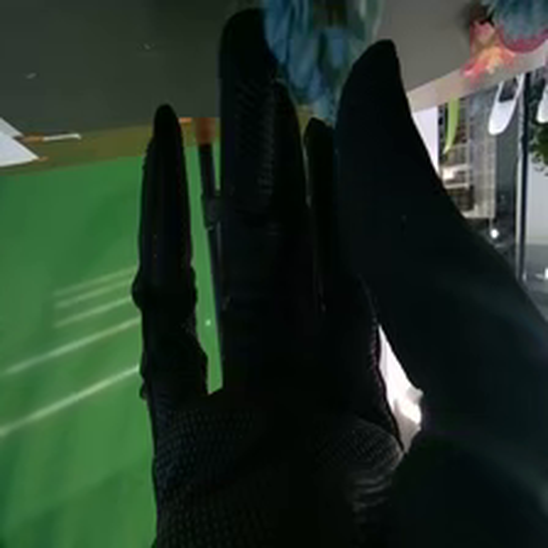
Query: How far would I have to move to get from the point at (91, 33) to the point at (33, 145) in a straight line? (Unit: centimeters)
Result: 15.1
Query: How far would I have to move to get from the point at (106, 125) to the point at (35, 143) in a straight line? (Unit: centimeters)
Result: 6.4
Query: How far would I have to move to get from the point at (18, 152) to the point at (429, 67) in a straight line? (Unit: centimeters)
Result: 40.1
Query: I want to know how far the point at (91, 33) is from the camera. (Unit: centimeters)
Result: 13.5
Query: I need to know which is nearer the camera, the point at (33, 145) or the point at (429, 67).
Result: point at (33, 145)
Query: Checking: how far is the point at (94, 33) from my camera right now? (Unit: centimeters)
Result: 13.6
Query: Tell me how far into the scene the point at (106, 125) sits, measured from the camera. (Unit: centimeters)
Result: 22.5
